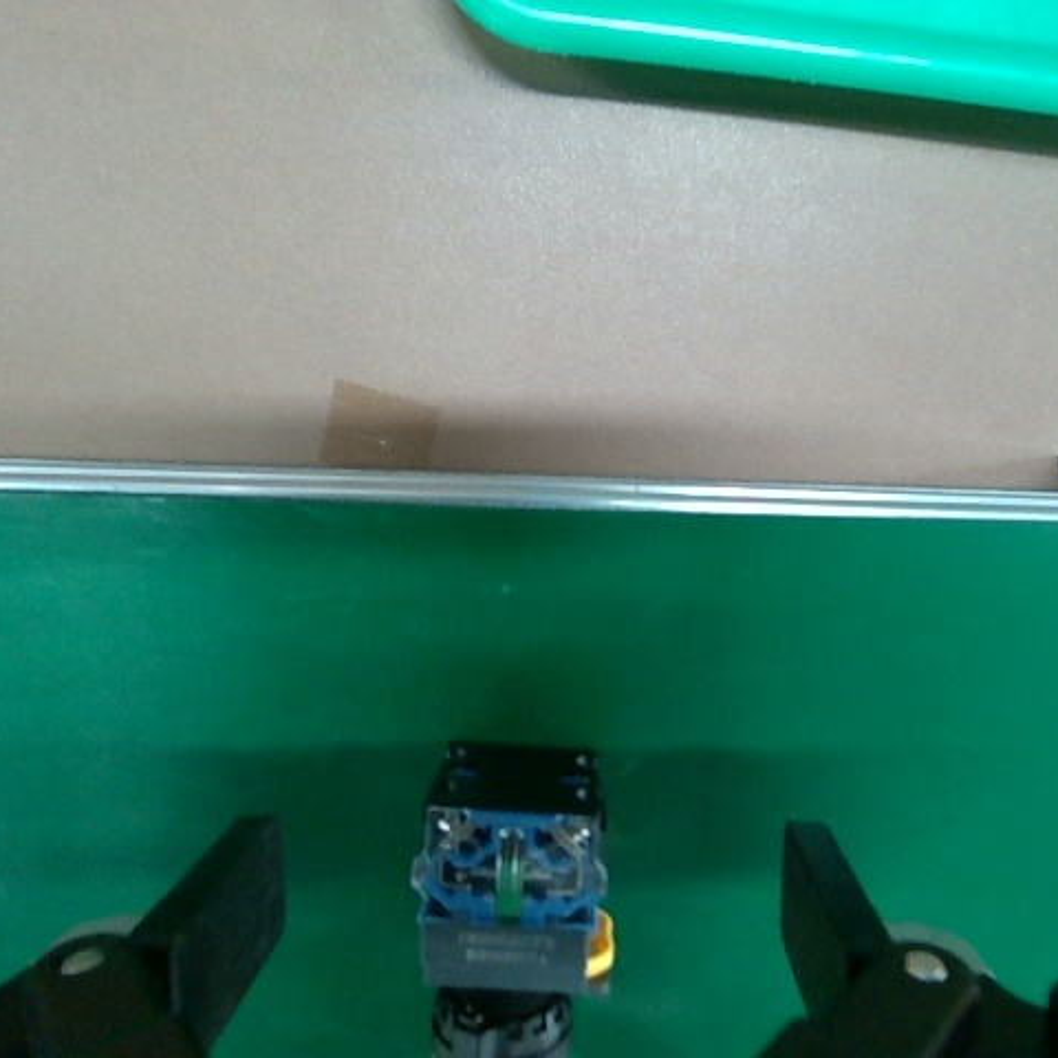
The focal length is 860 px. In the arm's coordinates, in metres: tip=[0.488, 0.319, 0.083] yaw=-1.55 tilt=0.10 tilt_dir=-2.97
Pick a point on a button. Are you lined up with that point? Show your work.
Button: pixel (510, 882)
Where the gripper would land: (540, 843)
Error right in the picture ~ -0.004 m
Error up in the picture ~ 0.001 m
Picture right, in the arm's axes = (cos(yaw), sin(yaw)) = (cos(-1.55), sin(-1.55)) = (0.021, -1.000)
Picture up, in the arm's axes = (-sin(yaw), cos(yaw)) = (1.000, 0.021)
Move = error right * picture right + error up * picture up = -0.004 * (0.021, -1.000) + 0.001 * (1.000, 0.021) = (0.001, 0.004) m
Goal = tip + move = (0.488, 0.319) + (0.001, 0.004) = (0.489, 0.323) m
Length of the move = sqrt(0.001**2 + 0.004**2) = 0.004 m
Lined up (within 0.02 m)? 0.004 < 0.02, so yes
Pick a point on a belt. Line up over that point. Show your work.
Belt: pixel (878, 664)
Where the gripper would land: (540, 843)
Error right in the picture ~ 0.070 m
Error up in the picture ~ 0.029 m
Picture right, in the arm's axes = (cos(yaw), sin(yaw)) = (cos(-1.55), sin(-1.55)) = (0.021, -1.000)
Picture up, in the arm's axes = (-sin(yaw), cos(yaw)) = (1.000, 0.021)
Move = error right * picture right + error up * picture up = 0.070 * (0.021, -1.000) + 0.029 * (1.000, 0.021) = (0.030, -0.069) m
Goal = tip + move = (0.488, 0.319) + (0.030, -0.069) = (0.518, 0.250) m
Length of the move = sqrt(0.030**2 + (-0.069)**2) = 0.075 m
Lined up already (within 0.02 m)? 0.075 >= 0.02, so no
